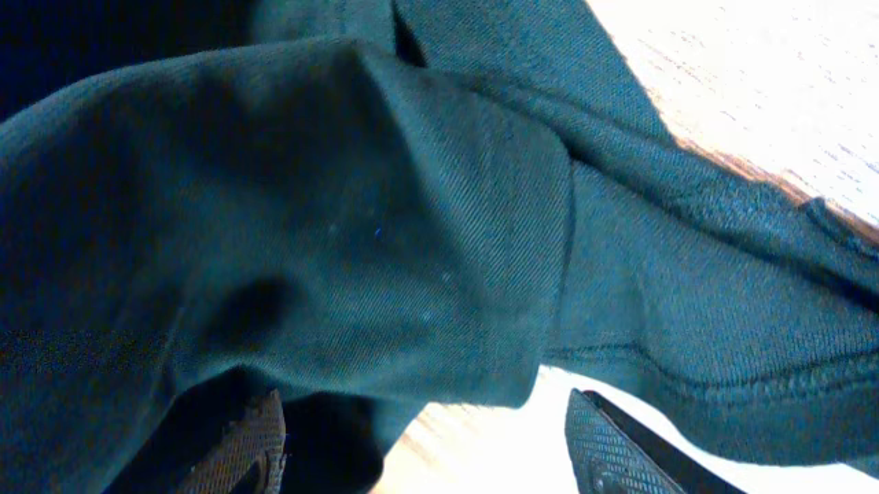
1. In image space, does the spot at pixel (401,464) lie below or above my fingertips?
below
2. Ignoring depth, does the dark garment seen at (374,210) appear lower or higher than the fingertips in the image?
higher
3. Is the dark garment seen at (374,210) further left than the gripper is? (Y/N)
Y
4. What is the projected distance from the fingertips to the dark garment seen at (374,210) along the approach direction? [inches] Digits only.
1.5
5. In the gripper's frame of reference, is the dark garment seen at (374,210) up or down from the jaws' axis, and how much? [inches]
up 1.2
